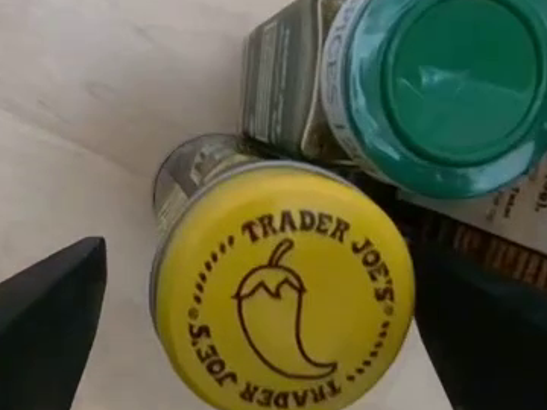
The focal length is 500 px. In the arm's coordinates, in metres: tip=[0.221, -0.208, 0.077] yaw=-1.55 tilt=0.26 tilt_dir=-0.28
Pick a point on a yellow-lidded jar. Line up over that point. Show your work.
Yellow-lidded jar: pixel (283, 289)
Spot straight below the gripper: (257, 254)
Gap right in the picture ~ 0.001 m
Gap up in the picture ~ 0.000 m
Picture right, in the arm's axes = (cos(yaw), sin(yaw)) = (cos(-1.55), sin(-1.55)) = (0.021, -1.000)
Picture up, in the arm's axes = (-sin(yaw), cos(yaw)) = (1.000, 0.021)
Move = gap right * picture right + gap up * picture up = 0.001 * (0.021, -1.000) + 0.000 * (1.000, 0.021) = (0.000, -0.001) m
New position = tip + move = (0.221, -0.208) + (0.000, -0.001) = (0.221, -0.209) m
Length of the move = sqrt(0.000**2 + (-0.001)**2) = 0.001 m
Lined up to begin with (within 0.02 m)? 0.001 < 0.02, so yes
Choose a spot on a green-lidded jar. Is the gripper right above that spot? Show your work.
Green-lidded jar: pixel (461, 59)
Spot straight below the gripper: (257, 254)
Gap right in the picture ~ 0.033 m
Gap up in the picture ~ 0.040 m
Picture right, in the arm's axes = (cos(yaw), sin(yaw)) = (cos(-1.55), sin(-1.55)) = (0.021, -1.000)
Picture up, in the arm's axes = (-sin(yaw), cos(yaw)) = (1.000, 0.021)
Move = gap right * picture right + gap up * picture up = 0.033 * (0.021, -1.000) + 0.040 * (1.000, 0.021) = (0.041, -0.032) m
New position = tip + move = (0.221, -0.208) + (0.041, -0.032) = (0.262, -0.240) m
Length of the move = sqrt(0.041**2 + (-0.032)**2) = 0.052 m
Lined up (within 0.02 m)? 0.052 >= 0.02, so no
